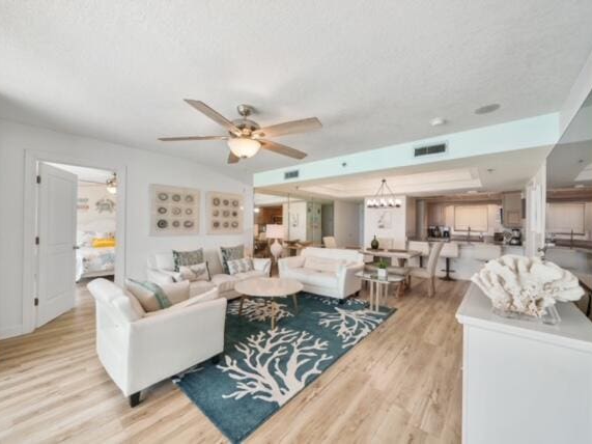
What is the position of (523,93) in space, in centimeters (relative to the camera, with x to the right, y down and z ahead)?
(197, -112, 215)

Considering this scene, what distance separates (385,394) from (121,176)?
14.6ft

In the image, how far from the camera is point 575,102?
6.43ft

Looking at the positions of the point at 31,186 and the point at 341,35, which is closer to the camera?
the point at 341,35

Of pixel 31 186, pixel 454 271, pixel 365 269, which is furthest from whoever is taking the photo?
pixel 454 271

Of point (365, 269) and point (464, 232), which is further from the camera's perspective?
point (464, 232)

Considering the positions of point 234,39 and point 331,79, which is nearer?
point 234,39

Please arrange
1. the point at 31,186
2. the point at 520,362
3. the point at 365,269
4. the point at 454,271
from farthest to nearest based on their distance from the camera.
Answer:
the point at 454,271
the point at 365,269
the point at 31,186
the point at 520,362

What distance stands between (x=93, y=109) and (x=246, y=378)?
310 cm

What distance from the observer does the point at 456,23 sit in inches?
55.9

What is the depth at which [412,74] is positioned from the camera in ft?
6.22

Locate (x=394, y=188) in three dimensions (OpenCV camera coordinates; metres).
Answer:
(2.68, -0.92, 6.65)

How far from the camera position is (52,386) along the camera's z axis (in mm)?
1895

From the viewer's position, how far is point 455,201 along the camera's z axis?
6991mm

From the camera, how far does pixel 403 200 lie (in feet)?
22.0

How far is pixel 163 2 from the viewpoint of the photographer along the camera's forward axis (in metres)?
1.25

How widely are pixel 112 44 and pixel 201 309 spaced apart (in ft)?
6.71

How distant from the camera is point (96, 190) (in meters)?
6.70

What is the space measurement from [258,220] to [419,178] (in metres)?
8.22

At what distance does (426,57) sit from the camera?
171 cm

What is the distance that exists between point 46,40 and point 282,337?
3.21 m

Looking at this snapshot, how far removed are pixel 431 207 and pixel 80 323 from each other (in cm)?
852

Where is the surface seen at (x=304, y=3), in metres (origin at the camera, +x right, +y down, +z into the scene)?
(0.04, -1.17, 1.28)
